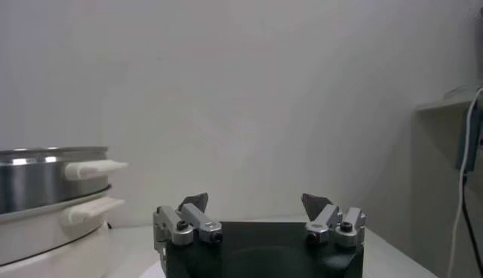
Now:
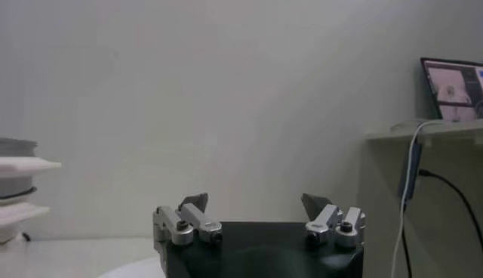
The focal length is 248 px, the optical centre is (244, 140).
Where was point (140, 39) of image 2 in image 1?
[177, 42]
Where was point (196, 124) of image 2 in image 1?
[236, 115]
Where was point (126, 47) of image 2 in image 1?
[165, 51]
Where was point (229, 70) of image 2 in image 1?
[263, 58]
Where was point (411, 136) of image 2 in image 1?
[468, 102]
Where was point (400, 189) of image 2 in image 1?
[457, 161]
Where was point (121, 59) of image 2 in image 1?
[163, 63]
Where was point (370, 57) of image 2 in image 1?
[414, 20]
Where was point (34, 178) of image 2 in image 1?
[109, 177]
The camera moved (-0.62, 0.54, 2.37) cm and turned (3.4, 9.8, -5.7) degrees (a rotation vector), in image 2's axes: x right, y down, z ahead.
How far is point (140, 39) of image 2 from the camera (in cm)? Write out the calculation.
Match in image 1: (177, 42)
Lens distortion: small
With the camera's turn undone = (177, 42) rotated by (-3.4, -9.8, 5.7) degrees = (141, 45)
Shift in y = 45 - 39 = 6 px, too small to triangulate
Depth by eye ≈ 64.3 cm
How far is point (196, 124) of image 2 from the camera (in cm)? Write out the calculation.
Match in image 1: (236, 115)
Lens distortion: small
With the camera's turn undone = (236, 115) rotated by (-3.4, -9.8, 5.7) degrees = (195, 127)
Shift in y = 127 - 124 = 3 px, too small to triangulate
Depth by eye ≈ 66.2 cm
